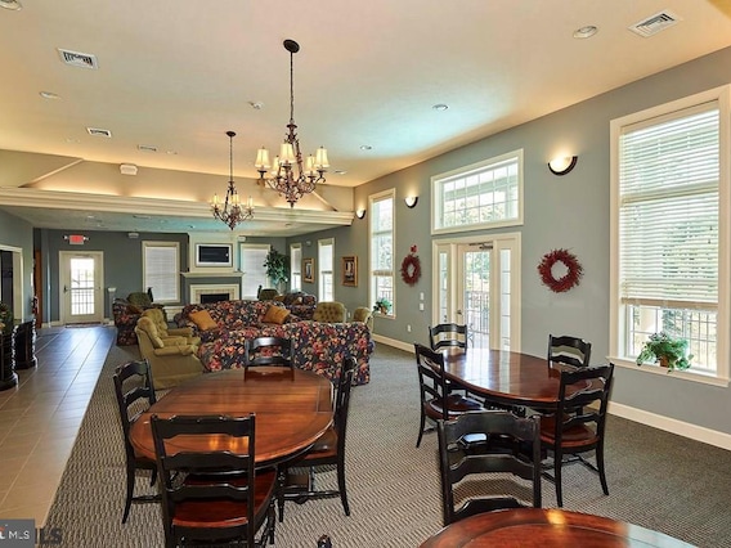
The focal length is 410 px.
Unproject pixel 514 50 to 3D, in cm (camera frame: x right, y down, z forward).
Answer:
(133, -200, 371)

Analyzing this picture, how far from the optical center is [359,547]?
2416 mm

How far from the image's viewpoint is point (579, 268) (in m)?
4.91

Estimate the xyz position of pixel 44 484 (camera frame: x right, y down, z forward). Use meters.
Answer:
(-2.37, 1.55, 3.00)

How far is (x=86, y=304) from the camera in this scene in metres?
11.6

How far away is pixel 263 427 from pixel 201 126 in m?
4.82

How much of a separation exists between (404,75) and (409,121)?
1.35 metres

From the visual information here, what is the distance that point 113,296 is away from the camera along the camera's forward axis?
1190cm

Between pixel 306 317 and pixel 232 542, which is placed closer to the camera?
pixel 232 542

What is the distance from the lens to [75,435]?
389cm

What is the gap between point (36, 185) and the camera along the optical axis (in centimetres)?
686

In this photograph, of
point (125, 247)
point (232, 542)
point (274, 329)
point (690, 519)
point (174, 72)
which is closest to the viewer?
point (232, 542)

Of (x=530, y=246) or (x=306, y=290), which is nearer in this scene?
(x=530, y=246)

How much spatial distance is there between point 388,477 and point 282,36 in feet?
12.1

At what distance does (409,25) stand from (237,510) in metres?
3.53

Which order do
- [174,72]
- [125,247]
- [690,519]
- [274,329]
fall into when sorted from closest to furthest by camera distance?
[690,519], [174,72], [274,329], [125,247]

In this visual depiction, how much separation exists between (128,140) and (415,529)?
6.50 m

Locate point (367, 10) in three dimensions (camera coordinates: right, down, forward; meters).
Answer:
(0.01, -1.98, 3.10)

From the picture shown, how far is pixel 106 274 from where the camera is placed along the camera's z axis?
11827mm

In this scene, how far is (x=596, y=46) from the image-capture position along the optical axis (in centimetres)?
365

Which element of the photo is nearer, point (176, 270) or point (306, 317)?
point (306, 317)

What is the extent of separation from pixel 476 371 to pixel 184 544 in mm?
2338

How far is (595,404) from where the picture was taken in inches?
186
